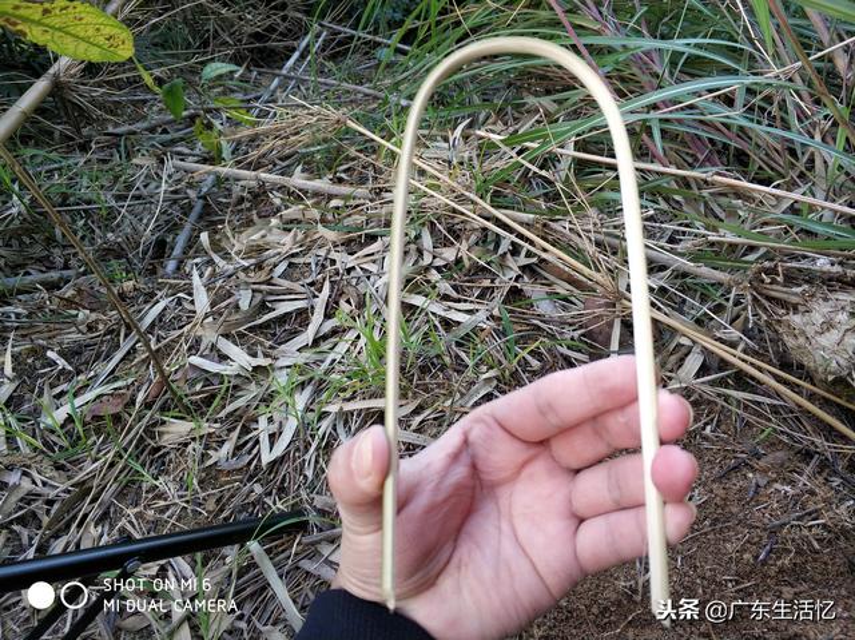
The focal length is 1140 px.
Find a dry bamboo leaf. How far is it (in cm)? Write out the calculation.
Position in the image: (277, 585)
Edge pixels: (251, 541), (299, 628)
Apparent size = √((299 - 251)² + (628 - 541)²) = 99 px
True size ≈ 9.0 cm
Distance = focal length × true size / apparent size = 1140 × 9.0 / 99 = 103.6 cm
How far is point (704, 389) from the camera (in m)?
1.10
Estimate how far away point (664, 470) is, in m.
0.77
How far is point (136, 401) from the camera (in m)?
1.15
